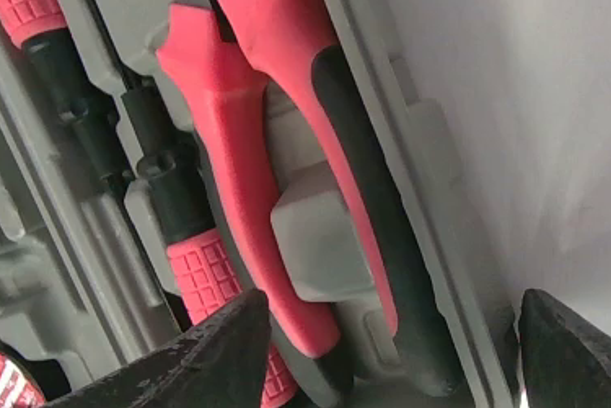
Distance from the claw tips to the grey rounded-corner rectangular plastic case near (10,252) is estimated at 168 millimeters.
